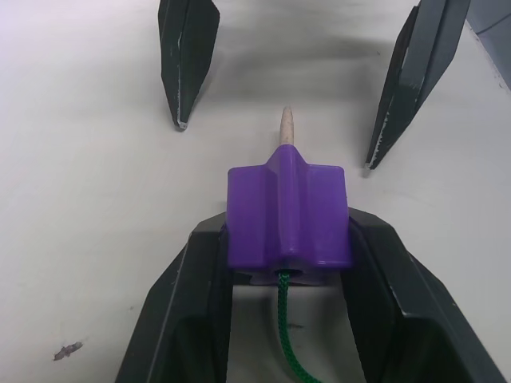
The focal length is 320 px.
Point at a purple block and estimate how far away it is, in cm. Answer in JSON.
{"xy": [288, 219], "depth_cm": 7.4}
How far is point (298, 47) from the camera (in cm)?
14.7
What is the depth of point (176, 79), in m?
0.114
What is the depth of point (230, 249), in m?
0.077
